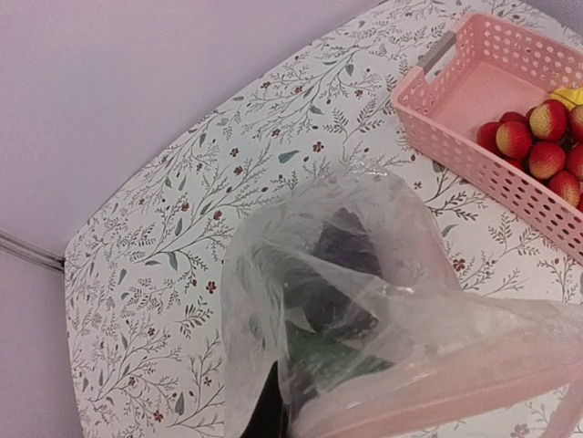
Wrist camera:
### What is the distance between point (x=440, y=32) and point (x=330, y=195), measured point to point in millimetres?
~346 millimeters

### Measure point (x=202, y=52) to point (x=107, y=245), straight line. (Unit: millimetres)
~407 millimeters

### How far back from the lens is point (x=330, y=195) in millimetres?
~372 millimeters

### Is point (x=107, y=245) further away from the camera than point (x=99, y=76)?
Yes

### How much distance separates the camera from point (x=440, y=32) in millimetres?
~412 millimeters

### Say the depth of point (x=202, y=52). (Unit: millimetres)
~479 millimeters

